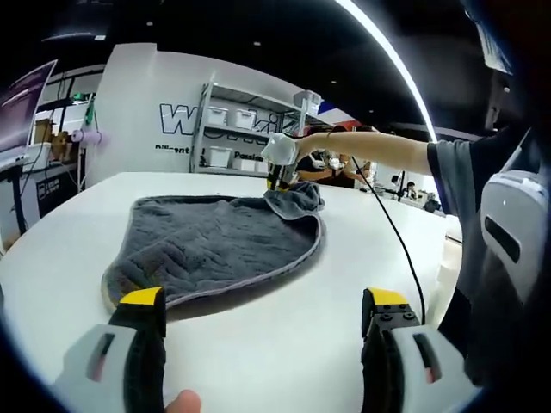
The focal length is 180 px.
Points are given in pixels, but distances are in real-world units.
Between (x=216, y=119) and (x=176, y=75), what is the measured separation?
127.9 cm

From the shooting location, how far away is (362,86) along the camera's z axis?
3.233 meters

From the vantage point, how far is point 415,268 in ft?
0.823

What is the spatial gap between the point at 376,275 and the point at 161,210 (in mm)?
385

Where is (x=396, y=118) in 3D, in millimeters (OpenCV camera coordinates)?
(3859, -2852, 4211)

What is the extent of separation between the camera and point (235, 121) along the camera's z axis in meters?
2.340

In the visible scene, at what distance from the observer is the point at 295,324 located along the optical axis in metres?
0.136

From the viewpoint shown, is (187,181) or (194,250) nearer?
(194,250)

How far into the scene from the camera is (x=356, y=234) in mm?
406

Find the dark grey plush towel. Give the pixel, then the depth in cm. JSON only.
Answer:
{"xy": [215, 245], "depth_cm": 22.4}

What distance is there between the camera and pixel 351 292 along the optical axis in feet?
0.620

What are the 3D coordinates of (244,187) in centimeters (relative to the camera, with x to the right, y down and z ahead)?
(-12.9, -10.1, 82.3)

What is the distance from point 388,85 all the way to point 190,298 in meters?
4.739

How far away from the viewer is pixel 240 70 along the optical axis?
2.701 m

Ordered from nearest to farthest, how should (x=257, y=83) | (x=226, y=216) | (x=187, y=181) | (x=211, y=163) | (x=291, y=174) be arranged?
(x=226, y=216) < (x=291, y=174) < (x=187, y=181) < (x=211, y=163) < (x=257, y=83)

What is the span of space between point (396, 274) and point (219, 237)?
28.1 cm

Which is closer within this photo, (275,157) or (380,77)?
(275,157)

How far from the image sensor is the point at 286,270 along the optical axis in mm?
202
